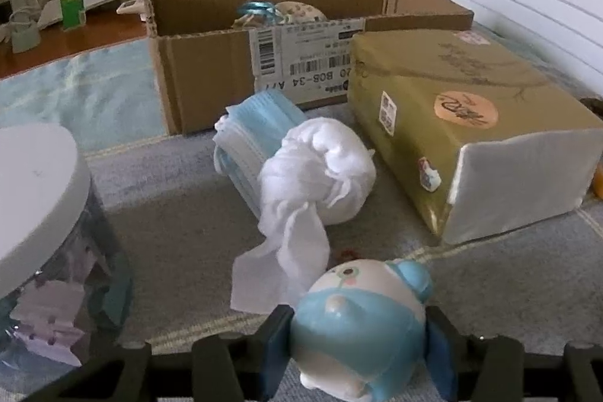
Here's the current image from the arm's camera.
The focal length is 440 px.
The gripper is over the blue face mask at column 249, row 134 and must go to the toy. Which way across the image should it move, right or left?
right
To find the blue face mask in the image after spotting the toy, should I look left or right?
left
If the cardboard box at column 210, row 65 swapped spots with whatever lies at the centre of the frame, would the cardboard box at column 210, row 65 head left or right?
right
